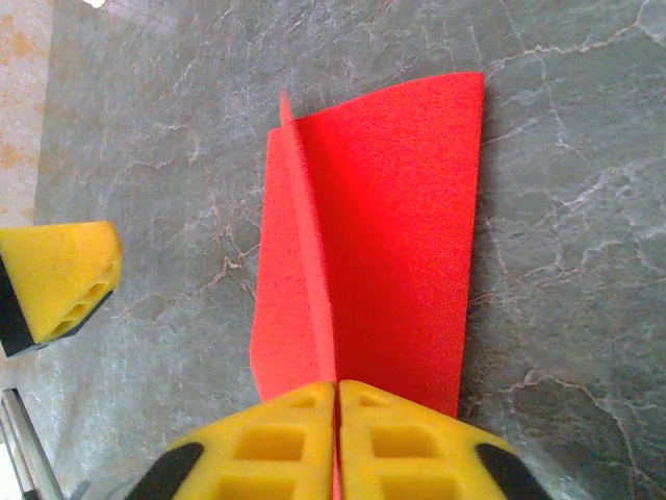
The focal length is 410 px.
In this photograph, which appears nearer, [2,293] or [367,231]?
[367,231]

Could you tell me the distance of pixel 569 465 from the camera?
0.292 feet

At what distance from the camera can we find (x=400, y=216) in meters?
0.116

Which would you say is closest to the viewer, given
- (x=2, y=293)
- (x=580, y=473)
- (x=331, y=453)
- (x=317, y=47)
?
(x=331, y=453)

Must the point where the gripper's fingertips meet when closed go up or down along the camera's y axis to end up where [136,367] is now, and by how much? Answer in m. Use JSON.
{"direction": "down", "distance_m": 0.040}

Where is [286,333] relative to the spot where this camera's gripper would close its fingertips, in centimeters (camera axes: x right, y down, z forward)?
(-1.9, -0.3, 5.8)

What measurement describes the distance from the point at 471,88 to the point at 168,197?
185 mm

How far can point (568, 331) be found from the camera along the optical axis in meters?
0.090

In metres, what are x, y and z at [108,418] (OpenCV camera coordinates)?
(-0.159, 0.120, 0.281)

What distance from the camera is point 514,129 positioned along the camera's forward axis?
10.1 cm

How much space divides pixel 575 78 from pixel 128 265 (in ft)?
0.879

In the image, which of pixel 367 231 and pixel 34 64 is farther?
pixel 34 64

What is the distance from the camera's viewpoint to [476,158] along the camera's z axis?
105mm

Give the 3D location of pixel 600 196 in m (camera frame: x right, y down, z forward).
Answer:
(0.057, -0.011, 0.088)

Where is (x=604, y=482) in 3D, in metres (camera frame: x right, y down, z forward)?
(0.056, 0.049, 0.085)

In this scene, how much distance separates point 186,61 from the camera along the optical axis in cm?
22.8

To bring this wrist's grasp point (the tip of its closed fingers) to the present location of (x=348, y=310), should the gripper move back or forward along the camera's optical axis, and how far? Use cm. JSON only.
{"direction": "forward", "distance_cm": 3.0}

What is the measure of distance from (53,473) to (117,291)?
0.730 ft

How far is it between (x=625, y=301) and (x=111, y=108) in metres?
0.348

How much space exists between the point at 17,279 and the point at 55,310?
2.3 centimetres

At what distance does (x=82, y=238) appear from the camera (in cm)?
18.2

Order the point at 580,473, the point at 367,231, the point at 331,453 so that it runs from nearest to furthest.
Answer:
the point at 331,453 < the point at 580,473 < the point at 367,231

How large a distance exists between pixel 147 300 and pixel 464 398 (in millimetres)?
205

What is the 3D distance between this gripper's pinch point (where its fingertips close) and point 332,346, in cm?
3.3

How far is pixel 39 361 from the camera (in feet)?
1.424

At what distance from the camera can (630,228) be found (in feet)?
0.275

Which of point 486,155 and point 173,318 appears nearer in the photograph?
point 486,155
